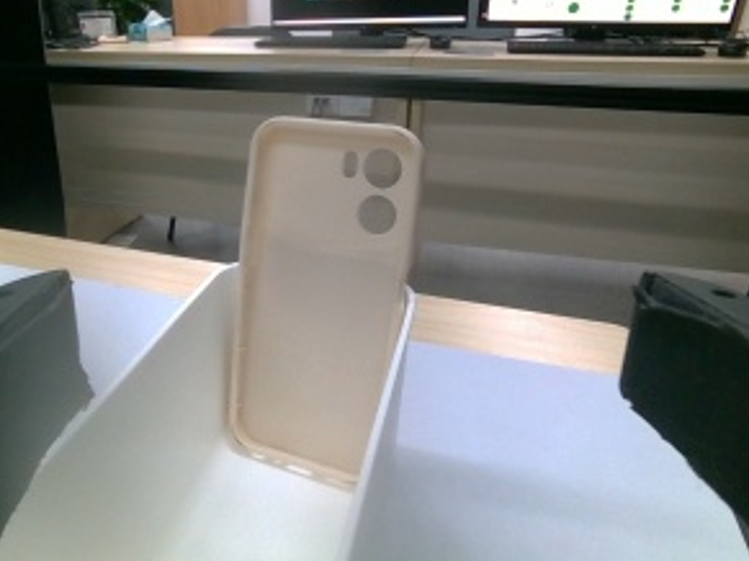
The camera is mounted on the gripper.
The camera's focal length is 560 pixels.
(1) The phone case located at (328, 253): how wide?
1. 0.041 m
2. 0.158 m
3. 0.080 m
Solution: 3
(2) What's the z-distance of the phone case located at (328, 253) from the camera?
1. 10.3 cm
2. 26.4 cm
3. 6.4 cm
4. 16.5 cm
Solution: 2
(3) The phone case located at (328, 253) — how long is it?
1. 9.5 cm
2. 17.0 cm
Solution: 2
